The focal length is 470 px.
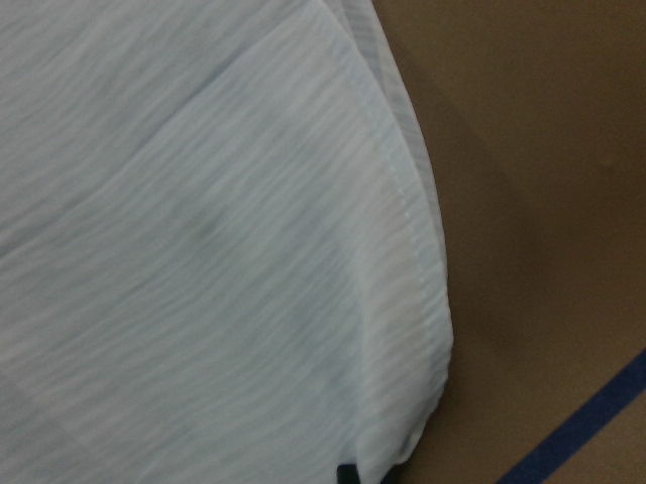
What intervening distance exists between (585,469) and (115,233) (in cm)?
17.1

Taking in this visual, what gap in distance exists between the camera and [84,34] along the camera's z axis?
0.504ft

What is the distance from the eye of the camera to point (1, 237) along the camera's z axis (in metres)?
0.150

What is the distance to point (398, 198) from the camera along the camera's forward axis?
0.500ft

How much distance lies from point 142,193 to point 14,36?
0.068m

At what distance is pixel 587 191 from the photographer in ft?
0.510

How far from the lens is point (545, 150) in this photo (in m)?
0.156

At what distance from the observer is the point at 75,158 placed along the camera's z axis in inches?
5.96

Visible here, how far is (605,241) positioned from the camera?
6.10 inches

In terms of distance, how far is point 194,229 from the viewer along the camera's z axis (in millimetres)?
151

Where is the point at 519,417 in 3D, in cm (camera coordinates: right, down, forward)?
(6.3, 5.8, 15.2)

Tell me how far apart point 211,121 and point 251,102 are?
15 millimetres

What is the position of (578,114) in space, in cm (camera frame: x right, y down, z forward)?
(8.6, -4.2, 15.7)

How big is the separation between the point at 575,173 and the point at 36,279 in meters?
0.180

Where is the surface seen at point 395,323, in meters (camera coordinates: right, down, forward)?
(0.022, 0.026, 0.146)

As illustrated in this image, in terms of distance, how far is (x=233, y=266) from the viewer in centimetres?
15.1

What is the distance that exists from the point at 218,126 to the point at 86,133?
0.141ft

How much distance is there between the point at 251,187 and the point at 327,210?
26 millimetres
